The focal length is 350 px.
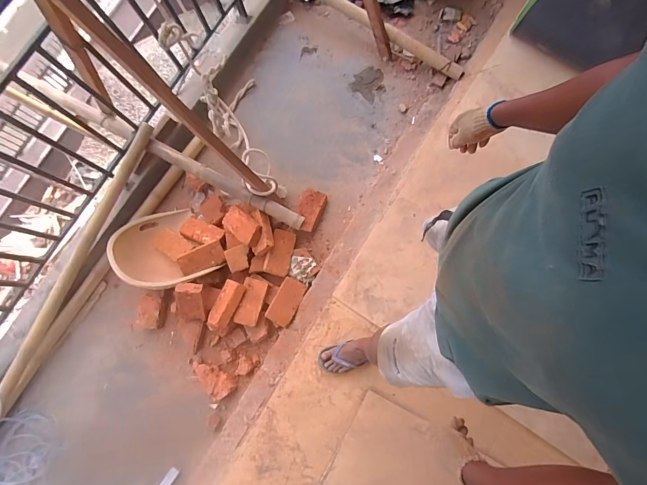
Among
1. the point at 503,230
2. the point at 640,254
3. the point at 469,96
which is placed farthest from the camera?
the point at 469,96

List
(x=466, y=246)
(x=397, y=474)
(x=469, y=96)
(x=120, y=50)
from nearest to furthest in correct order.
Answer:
(x=466, y=246), (x=120, y=50), (x=397, y=474), (x=469, y=96)

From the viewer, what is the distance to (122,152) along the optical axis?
4.771 ft

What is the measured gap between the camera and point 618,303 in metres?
0.218

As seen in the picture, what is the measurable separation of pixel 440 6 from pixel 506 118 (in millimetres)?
1454

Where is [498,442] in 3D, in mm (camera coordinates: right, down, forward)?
(662, 756, 1314)

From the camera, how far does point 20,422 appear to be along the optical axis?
146.9 cm

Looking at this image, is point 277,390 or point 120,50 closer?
point 120,50

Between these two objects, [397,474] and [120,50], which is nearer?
[120,50]

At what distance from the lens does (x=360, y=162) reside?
64.90 inches

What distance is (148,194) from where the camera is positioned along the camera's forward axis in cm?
160.2

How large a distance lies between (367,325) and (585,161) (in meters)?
1.241

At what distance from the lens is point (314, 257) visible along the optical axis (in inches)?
61.39

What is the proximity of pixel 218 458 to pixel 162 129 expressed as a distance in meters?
1.405

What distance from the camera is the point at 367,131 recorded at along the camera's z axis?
1.669m

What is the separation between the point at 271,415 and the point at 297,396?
0.129 m

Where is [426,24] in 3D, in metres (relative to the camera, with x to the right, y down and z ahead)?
(0.502, -1.068, 1.701)

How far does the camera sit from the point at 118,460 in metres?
1.454

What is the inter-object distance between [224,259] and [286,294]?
1.038 ft

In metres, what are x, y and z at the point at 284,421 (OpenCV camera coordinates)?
(-0.156, 0.717, 1.397)

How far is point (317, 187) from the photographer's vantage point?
5.345 ft

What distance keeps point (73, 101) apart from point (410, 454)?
2025 millimetres
